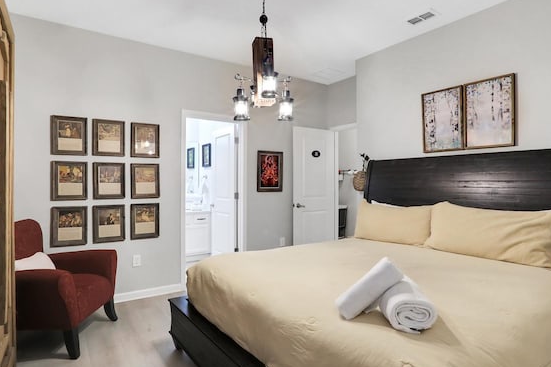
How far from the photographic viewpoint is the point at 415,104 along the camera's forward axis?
12.0 ft

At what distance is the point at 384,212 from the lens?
10.9ft

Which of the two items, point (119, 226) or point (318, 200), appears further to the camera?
point (318, 200)

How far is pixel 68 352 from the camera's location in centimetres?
249

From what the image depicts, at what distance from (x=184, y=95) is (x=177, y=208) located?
1.32 meters

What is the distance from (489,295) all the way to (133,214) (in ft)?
10.7

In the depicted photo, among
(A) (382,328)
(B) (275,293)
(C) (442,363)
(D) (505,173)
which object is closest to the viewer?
(C) (442,363)

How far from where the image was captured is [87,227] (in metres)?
3.50

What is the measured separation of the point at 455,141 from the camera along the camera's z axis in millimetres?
3303

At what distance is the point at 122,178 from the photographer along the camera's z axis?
12.0 feet

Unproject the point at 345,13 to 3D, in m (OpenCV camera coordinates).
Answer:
(0.63, -1.54, 3.13)

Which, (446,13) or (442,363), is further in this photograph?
(446,13)

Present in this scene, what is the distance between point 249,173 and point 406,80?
85.5 inches

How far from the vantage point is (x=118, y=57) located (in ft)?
11.9

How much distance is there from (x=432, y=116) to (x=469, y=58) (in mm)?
599

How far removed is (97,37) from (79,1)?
642mm

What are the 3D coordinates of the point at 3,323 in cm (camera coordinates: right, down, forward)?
(-110, 57, 142)

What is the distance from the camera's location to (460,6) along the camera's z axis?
9.87 feet

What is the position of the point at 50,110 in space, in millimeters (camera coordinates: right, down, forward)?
(-2141, -696, 3299)

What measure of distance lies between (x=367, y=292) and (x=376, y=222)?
1959 mm

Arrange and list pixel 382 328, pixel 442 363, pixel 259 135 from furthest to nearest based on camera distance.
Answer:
pixel 259 135, pixel 382 328, pixel 442 363

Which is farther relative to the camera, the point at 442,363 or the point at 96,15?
the point at 96,15

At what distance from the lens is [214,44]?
3.83 meters
